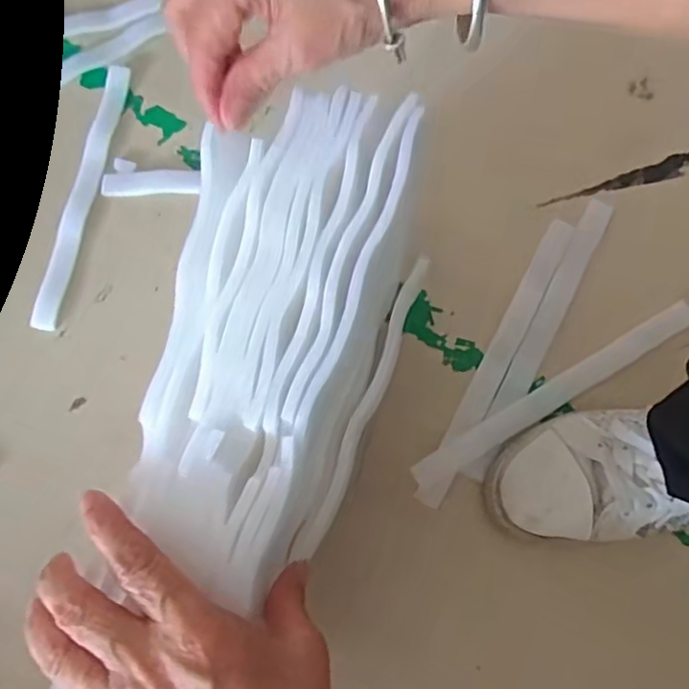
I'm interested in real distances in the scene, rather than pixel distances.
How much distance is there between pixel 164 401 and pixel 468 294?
300mm

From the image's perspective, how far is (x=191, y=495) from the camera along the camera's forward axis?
257mm

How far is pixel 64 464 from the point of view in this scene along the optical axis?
47.3 centimetres

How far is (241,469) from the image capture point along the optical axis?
26.2cm

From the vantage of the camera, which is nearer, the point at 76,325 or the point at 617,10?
the point at 617,10

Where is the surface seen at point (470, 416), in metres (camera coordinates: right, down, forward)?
(0.095, 0.054, 0.467)

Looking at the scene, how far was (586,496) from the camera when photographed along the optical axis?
41.1cm

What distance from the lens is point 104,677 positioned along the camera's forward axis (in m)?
0.224

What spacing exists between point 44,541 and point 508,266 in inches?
16.36

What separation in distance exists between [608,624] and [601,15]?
400 millimetres

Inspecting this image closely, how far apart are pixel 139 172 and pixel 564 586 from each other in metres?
0.479

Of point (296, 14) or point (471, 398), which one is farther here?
point (471, 398)

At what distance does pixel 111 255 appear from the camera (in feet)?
1.719

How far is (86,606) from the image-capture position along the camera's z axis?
0.233 metres

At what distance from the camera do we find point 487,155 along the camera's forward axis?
0.510 m

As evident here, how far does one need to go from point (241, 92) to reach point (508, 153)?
306 mm

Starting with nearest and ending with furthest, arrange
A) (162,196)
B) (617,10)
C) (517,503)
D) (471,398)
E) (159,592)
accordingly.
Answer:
(159,592), (617,10), (517,503), (471,398), (162,196)

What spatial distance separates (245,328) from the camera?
278 millimetres

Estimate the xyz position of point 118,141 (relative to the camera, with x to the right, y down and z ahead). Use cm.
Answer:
(-20.3, -18.2, 55.5)

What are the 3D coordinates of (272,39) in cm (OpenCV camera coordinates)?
(-3.0, -12.9, 26.1)

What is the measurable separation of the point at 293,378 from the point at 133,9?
0.481 metres

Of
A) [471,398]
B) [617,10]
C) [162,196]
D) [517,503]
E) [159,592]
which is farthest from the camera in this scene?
[162,196]

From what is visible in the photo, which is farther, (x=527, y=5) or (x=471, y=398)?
(x=471, y=398)
